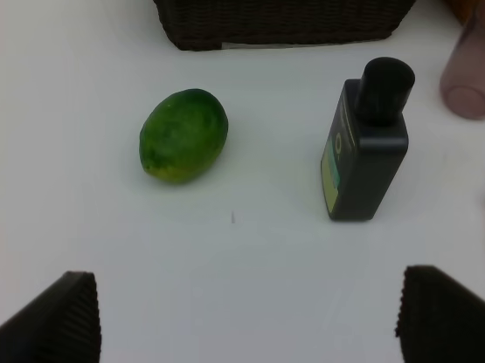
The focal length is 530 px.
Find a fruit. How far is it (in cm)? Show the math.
Pixel: (183, 135)
Edge pixels: (154, 177), (212, 95)
Span in pixels = √((212 - 154)² + (177 - 95)²) = 100 px
Real span ≈ 8.1 cm
Distance from the camera = focal length × real span / span in pixels = 530 × 8.1 / 100 = 42.9 cm
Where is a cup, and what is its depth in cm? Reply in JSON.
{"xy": [476, 62], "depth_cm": 45.5}
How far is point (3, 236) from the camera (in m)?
0.404
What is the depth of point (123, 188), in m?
0.436
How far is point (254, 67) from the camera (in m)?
0.526
